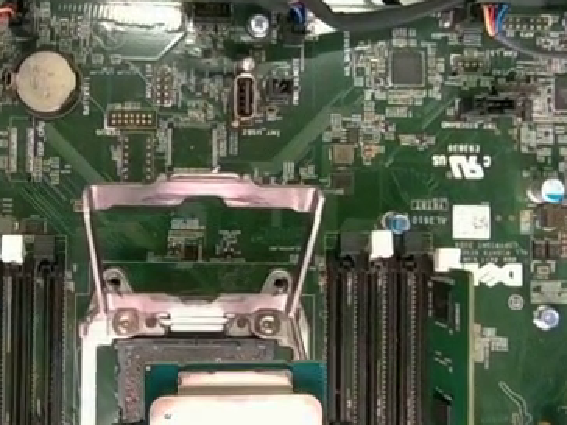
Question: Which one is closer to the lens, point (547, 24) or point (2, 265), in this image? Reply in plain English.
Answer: Point (2, 265), I think.

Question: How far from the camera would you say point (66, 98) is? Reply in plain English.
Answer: Maybe 0.193 m.

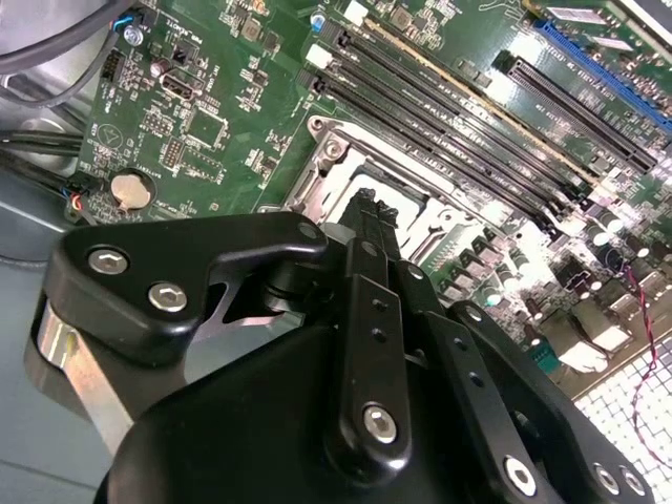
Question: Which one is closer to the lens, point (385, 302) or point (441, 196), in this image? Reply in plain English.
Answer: Point (385, 302), I think.

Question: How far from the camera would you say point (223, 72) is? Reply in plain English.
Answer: Maybe 0.187 m.

